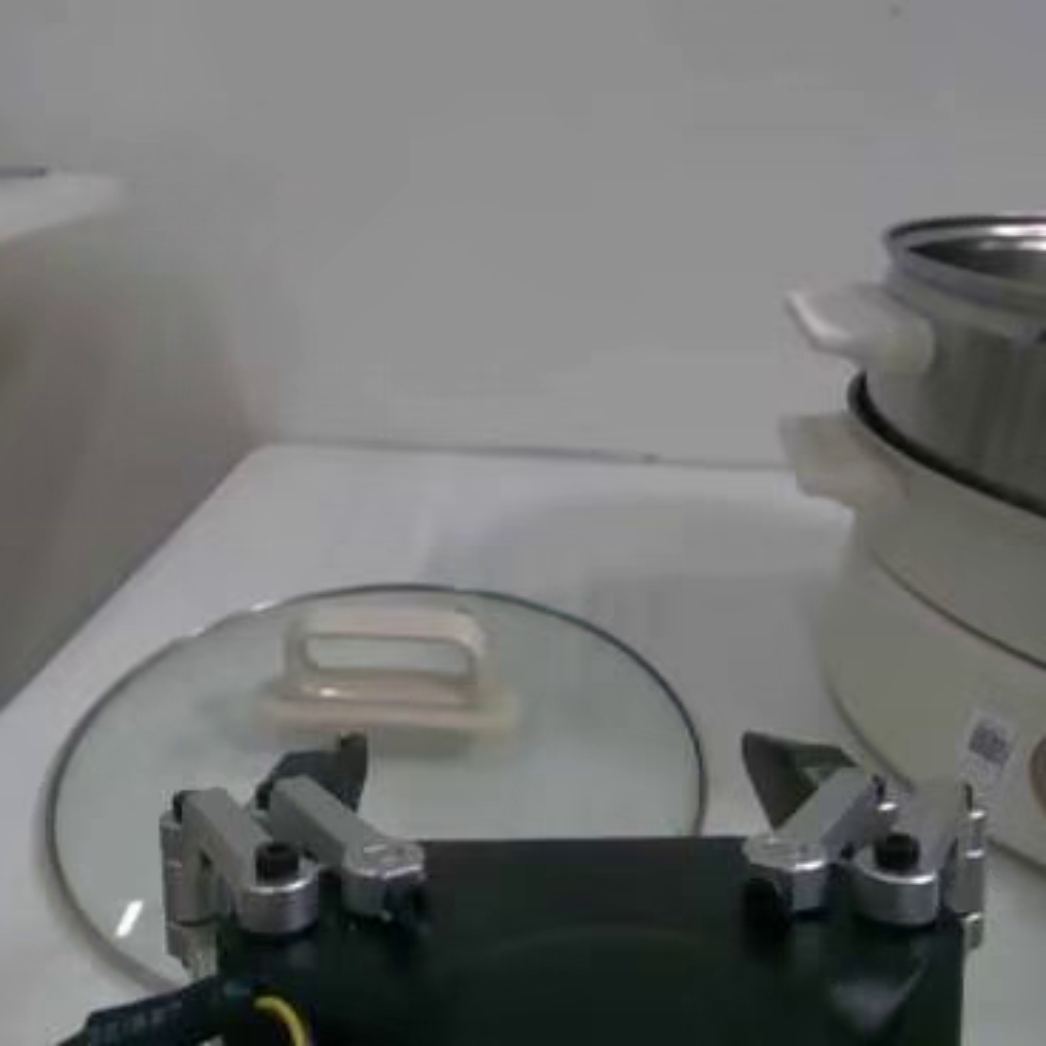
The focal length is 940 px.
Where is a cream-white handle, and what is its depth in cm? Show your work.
Pixel: (856, 325)
Edges: (802, 329), (930, 329)
Apparent size = 930 − 802 = 128 px
True size ≈ 4.6 cm
Distance = focal length × true size / apparent size = 940 × 4.6 / 128 = 33.8 cm
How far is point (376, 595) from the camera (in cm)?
54.4
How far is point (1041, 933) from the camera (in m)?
0.341
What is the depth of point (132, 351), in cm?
75.0
